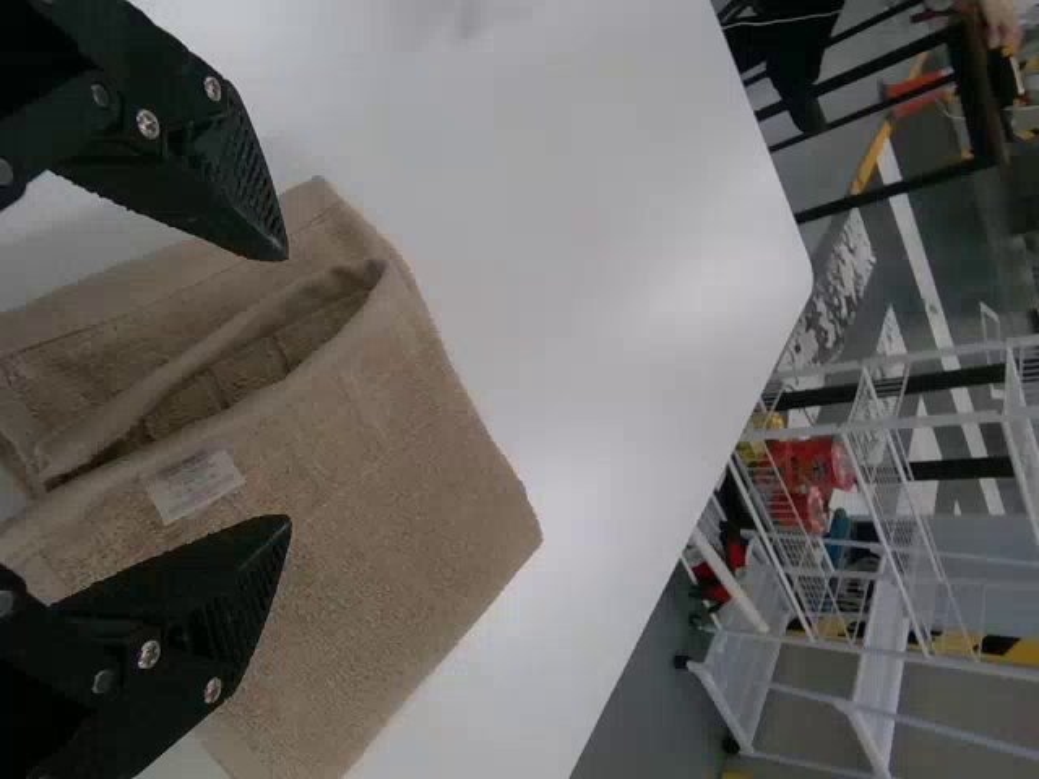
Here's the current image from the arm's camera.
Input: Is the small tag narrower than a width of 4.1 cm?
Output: yes
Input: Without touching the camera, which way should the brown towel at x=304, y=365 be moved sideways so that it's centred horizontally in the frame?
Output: right
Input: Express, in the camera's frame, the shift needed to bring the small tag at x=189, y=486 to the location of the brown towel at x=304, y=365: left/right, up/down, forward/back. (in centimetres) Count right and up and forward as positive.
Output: (3.6, 4.6, 2.1)
